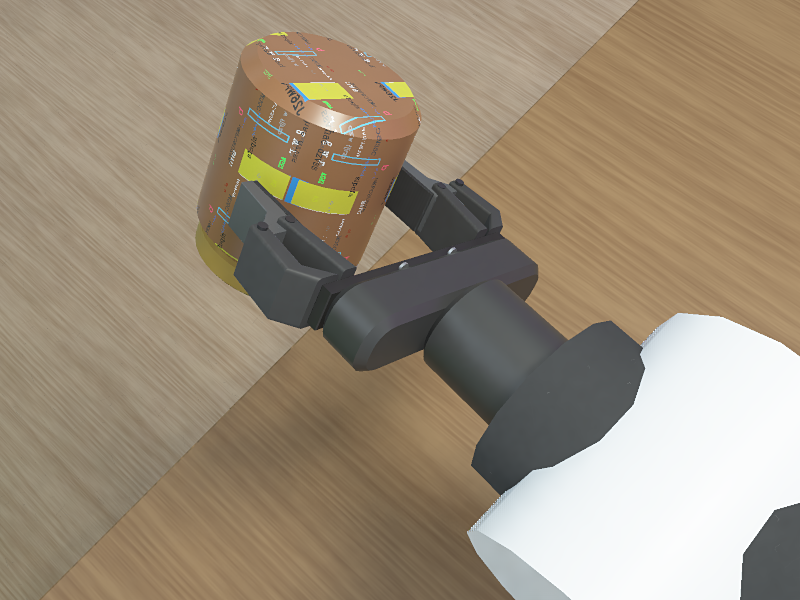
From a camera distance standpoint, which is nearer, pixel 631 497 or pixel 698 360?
pixel 631 497

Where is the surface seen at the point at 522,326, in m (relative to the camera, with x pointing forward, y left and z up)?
(0.371, -0.050, -0.011)

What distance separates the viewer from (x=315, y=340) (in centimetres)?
65.1

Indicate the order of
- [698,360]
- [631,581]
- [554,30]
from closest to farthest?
[631,581] → [698,360] → [554,30]

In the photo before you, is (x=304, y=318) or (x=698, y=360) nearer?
(x=698, y=360)

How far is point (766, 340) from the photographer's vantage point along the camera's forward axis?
0.326 metres

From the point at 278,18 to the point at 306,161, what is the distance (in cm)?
145.1

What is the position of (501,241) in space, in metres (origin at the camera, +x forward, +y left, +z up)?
(0.434, -0.048, 0.028)

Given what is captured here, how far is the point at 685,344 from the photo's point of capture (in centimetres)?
34.1

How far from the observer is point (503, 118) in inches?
63.34

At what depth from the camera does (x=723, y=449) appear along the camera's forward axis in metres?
0.309

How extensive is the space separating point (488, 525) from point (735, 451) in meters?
0.090

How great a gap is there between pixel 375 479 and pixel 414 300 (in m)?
0.263

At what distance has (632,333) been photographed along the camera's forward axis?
635mm

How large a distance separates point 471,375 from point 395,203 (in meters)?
0.131

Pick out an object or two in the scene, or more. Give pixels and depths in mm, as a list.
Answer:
- jar [307, 143]: 389 mm

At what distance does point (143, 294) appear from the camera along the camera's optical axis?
4.957ft

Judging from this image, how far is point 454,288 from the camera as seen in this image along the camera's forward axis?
0.388 m
